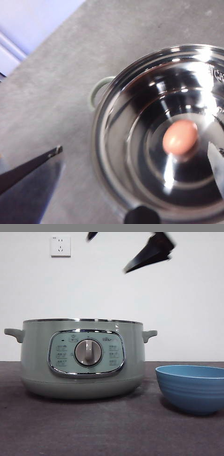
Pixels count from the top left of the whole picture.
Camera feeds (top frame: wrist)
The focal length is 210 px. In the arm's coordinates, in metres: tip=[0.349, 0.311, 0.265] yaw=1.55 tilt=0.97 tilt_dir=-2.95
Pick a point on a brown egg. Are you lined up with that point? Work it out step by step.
Brown egg: at (181, 136)
Spot straight below the gripper: (182, 208)
Offset right in the image ≈ 0.016 m
Offset up in the image ≈ 0.079 m
Image right, in the arm's axes = (cos(yaw), sin(yaw)) = (cos(1.55), sin(1.55)) = (0.021, 1.000)
Image up, in the arm's axes = (-sin(yaw), cos(yaw)) = (-1.000, 0.021)
Move = offset right × image right + offset up × image up = 0.016 × (0.021, 1.000) + 0.079 × (-1.000, 0.021) = (-0.079, 0.018) m
Goal = tip + move = (0.349, 0.311) + (-0.079, 0.018) = (0.270, 0.329) m
Distance to move = √((-0.079)² + 0.018²) = 0.081 m
Lined up (within 0.02 m)? 0.081 ≥ 0.02, so no
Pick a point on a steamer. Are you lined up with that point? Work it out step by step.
Steamer: at (126, 84)
Spot straight below the gripper: (182, 208)
Offset right in the image ≈ -0.053 m
Offset up in the image ≈ 0.155 m
Image right, in the arm's axes = (cos(yaw), sin(yaw)) = (cos(1.55), sin(1.55)) = (0.021, 1.000)
Image up, in the arm's axes = (-sin(yaw), cos(yaw)) = (-1.000, 0.021)
Move = offset right × image right + offset up × image up = -0.053 × (0.021, 1.000) + 0.155 × (-1.000, 0.021) = (-0.156, -0.050) m
Goal = tip + move = (0.349, 0.311) + (-0.156, -0.050) = (0.193, 0.261) m
Distance to move = √((-0.156)² + (-0.050)²) = 0.164 m
Lined up (within 0.02 m)? 0.164 ≥ 0.02, so no
